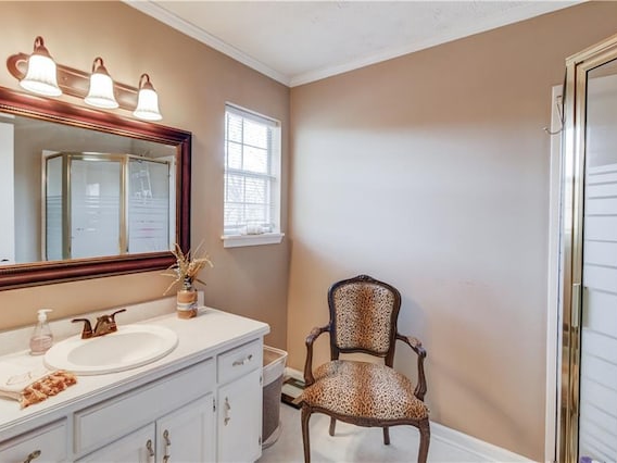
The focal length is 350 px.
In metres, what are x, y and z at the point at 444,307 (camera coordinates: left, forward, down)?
(-0.86, 2.27, 0.48)

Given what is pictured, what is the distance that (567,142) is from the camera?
1.60 meters

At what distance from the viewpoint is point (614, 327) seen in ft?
3.92

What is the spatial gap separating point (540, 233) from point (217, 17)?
2183 mm

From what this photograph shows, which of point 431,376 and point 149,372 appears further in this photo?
point 431,376

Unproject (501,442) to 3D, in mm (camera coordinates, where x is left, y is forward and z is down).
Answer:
(-1123, 2100, 1235)

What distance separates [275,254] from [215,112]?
1168mm

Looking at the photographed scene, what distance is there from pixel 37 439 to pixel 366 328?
5.84 ft

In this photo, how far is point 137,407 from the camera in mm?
1288

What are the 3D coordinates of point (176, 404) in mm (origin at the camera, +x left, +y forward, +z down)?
(548, 1426, 717)

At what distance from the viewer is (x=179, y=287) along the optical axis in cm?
210

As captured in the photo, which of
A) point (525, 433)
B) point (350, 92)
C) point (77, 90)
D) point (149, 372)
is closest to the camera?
point (149, 372)

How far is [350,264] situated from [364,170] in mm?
705

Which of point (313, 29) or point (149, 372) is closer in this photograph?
point (149, 372)

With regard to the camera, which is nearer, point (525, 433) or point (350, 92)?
point (525, 433)

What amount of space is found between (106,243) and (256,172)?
130 cm

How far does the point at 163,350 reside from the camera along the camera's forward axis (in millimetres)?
1441

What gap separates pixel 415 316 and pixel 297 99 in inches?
75.6

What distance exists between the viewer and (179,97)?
6.77ft

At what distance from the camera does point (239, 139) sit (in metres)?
2.57

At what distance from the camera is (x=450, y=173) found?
87.8 inches

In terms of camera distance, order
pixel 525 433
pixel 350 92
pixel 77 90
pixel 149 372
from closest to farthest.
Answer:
pixel 149 372 < pixel 77 90 < pixel 525 433 < pixel 350 92

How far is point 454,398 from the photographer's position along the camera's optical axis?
2243mm
